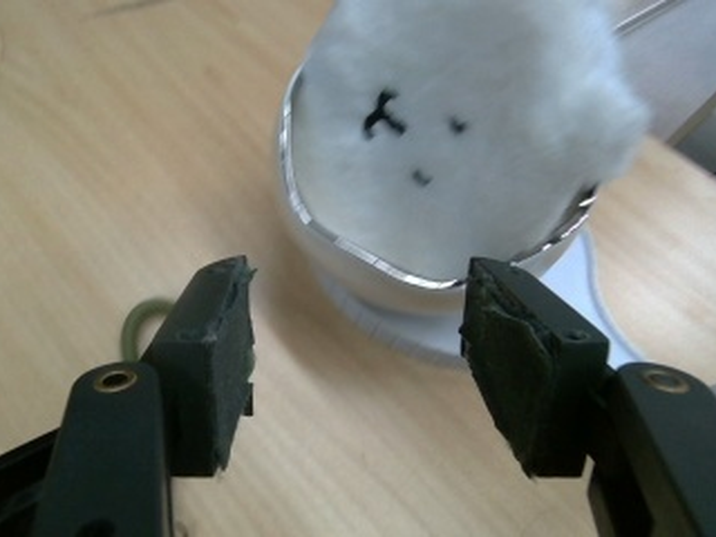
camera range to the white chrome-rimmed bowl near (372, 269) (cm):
18
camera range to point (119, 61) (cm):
31
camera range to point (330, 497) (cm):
20
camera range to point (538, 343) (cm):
8
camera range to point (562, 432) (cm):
8
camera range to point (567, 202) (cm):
17
